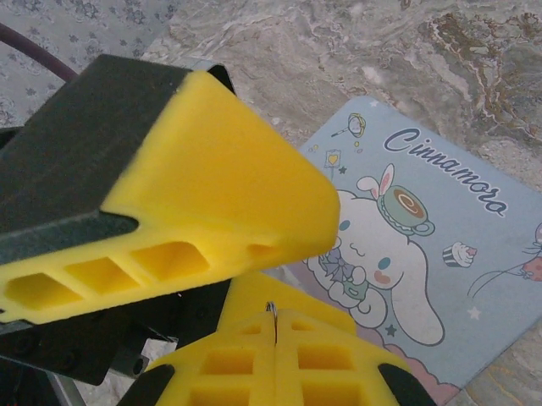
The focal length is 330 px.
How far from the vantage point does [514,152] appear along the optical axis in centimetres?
25.6

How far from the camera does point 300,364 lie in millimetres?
72

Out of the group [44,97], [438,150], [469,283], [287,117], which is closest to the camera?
[469,283]

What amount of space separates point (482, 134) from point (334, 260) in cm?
17.7

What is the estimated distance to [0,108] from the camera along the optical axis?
0.517 m

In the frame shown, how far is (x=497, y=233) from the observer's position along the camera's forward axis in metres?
0.174

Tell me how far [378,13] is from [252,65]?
165 millimetres

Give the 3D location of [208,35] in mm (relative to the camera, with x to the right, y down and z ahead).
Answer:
(-100, -263, 516)

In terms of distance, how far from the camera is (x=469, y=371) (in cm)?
15.7

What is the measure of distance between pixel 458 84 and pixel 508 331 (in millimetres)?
229

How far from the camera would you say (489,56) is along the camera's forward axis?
295 mm

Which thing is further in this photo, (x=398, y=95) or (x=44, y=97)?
(x=44, y=97)

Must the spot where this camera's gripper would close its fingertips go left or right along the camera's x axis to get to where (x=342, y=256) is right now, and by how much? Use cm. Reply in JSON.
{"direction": "right", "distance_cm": 4.2}

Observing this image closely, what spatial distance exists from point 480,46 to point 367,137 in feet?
0.577

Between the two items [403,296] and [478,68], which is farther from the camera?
[478,68]

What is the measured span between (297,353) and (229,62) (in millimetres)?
460

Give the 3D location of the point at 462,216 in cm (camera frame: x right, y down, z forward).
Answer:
(10.7, 0.8, 18.4)

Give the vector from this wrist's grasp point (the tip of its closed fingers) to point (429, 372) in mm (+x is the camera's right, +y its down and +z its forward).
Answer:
(77, 49, 70)

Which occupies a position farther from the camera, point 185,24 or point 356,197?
point 185,24

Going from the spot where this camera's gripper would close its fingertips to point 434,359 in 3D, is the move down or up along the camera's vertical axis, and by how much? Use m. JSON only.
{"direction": "down", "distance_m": 0.043}

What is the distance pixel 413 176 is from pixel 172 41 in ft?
1.659

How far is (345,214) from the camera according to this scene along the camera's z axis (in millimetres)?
216

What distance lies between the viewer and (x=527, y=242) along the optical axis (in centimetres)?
16.6

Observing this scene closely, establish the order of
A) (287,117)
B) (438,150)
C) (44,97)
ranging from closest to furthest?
(438,150) < (287,117) < (44,97)

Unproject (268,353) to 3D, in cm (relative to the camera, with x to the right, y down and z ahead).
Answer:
(-0.1, 3.1, 6.8)

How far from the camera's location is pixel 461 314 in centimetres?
16.7

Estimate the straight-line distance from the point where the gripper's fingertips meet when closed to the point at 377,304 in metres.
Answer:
0.112
